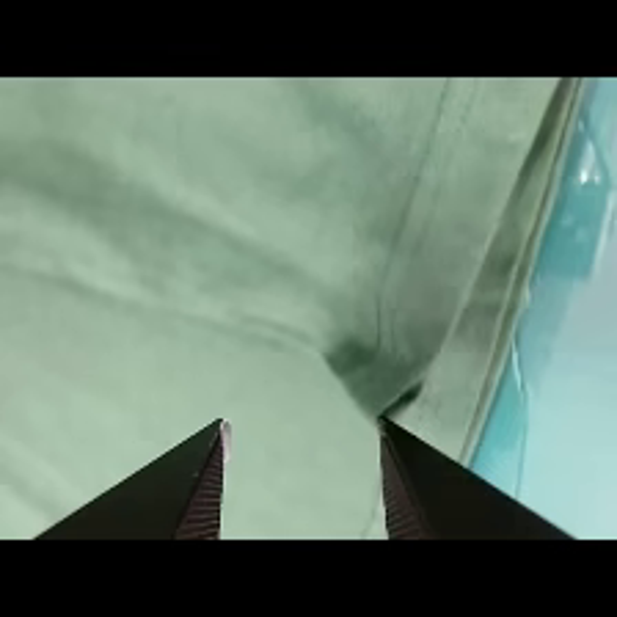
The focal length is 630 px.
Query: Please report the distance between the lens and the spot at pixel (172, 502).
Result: About 11.8 cm
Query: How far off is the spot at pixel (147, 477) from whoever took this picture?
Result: About 12.7 cm
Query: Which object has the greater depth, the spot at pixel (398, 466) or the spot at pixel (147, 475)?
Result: The spot at pixel (398, 466)
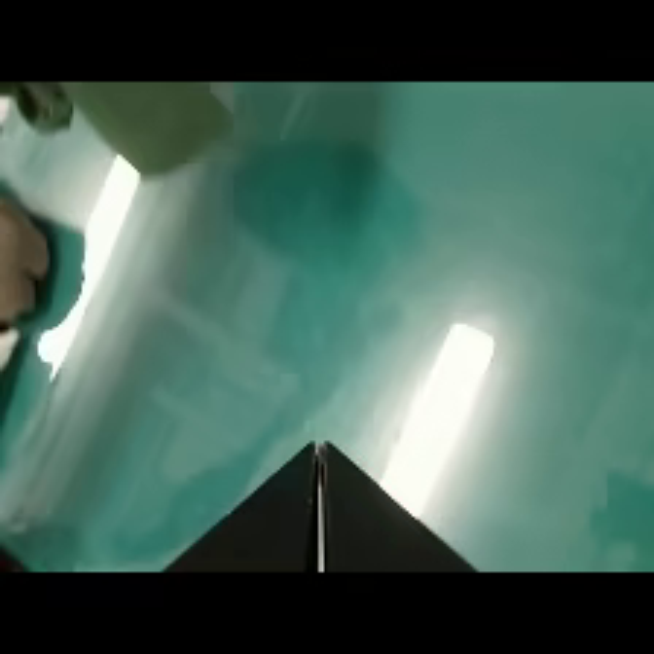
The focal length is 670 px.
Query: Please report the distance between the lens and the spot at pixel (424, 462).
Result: About 52.9 cm
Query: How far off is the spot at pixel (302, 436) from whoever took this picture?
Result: About 58.4 cm
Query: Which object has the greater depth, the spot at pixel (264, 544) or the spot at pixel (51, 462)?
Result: The spot at pixel (51, 462)
